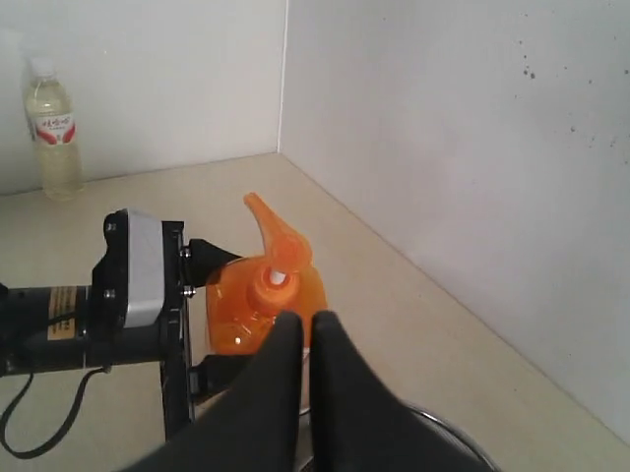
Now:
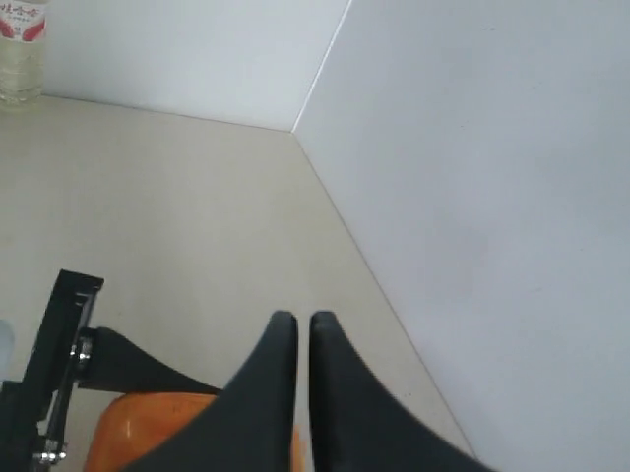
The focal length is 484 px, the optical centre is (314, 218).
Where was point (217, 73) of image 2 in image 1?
[206, 123]
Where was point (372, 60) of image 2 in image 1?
[318, 72]
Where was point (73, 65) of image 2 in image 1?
[101, 152]
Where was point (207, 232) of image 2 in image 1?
[237, 236]
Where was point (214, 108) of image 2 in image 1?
[212, 152]
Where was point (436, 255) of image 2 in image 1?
[409, 192]
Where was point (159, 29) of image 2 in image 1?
[155, 104]
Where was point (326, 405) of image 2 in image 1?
on the gripper
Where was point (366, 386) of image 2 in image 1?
on the gripper
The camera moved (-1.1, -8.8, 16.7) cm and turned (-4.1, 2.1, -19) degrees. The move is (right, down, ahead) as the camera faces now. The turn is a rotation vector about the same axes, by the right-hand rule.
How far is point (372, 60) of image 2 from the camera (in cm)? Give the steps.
Match in image 1: (318, 72)
Lens distortion: small
With the camera's turn undone = (318, 72) rotated by (4.1, -2.1, 19) degrees = (355, 41)
Shift in y = 41 - 60 = -19 px
Pixels from centre = 41 - 218 = -177 px
Depth = (focal length × move down - pixels from centre × move ahead) / shift = (484 × (-8.8) - (-177) × 16.7) / (-19) = (-4259.2 - (-2955.9)) / (-19) = -1303.3 / (-19) = 68.6 cm
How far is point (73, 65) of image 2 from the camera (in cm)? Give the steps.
Match in image 1: (101, 152)
Lens distortion: small
With the camera's turn undone = (101, 152) rotated by (4.1, -2.1, 19) degrees = (116, 44)
Shift in x = 116 - 73 = 43 px
Pixels from centre = 116 - 314 = -198 px
Depth = (focal length × move right - pixels from centre × move ahead) / shift = (484 × (-1.1) - (-198) × 16.7) / 43 = (-532.4 - (-3306.6)) / 43 = 2774.2 / 43 = 64.5 cm
